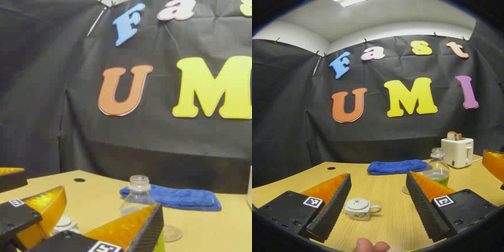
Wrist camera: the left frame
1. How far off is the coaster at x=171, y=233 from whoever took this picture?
0.385m
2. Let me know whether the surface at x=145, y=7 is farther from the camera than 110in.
No
